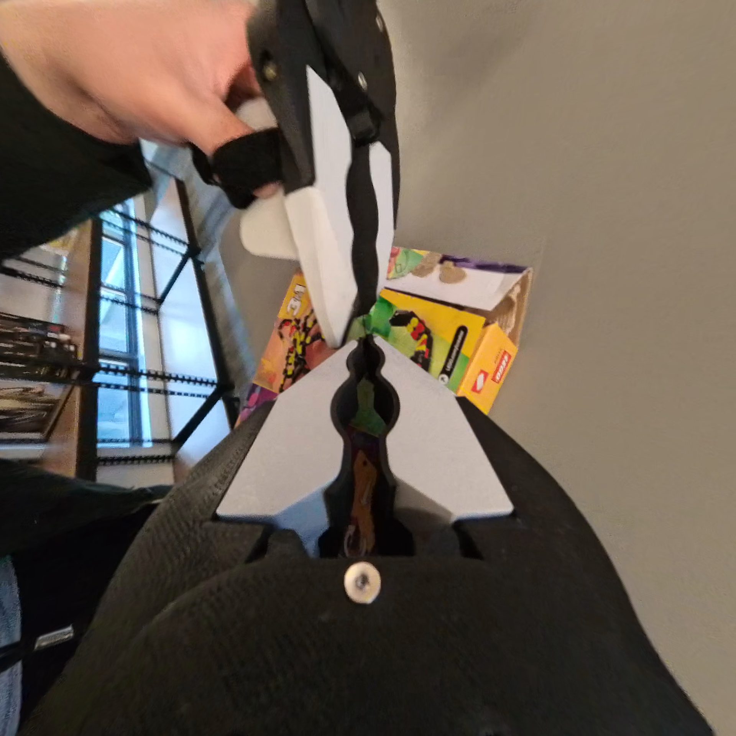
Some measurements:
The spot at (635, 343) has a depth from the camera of 12.9 cm.
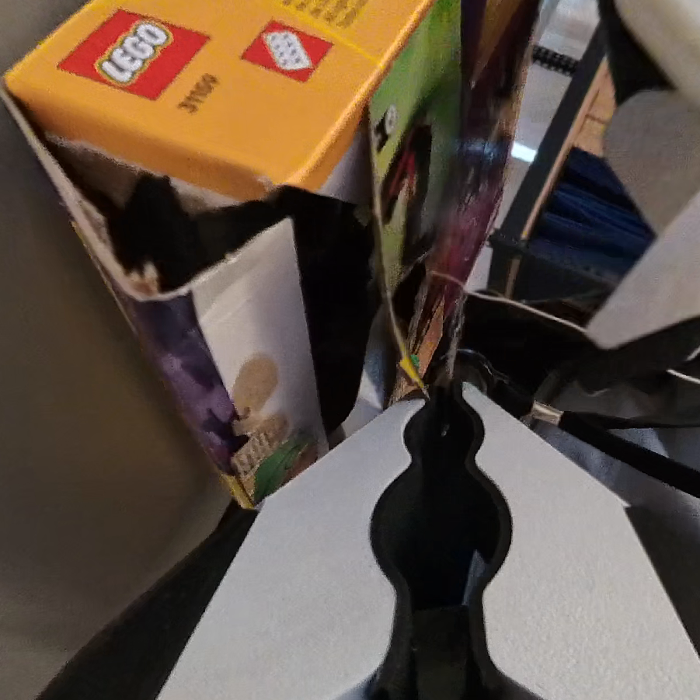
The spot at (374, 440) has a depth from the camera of 11.2 cm.
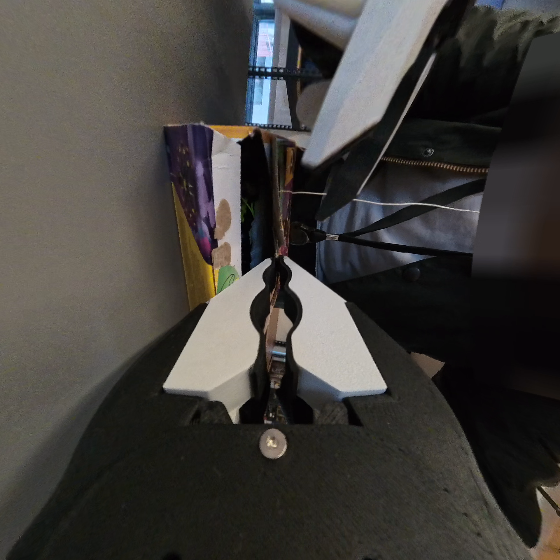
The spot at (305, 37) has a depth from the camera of 10.5 cm.
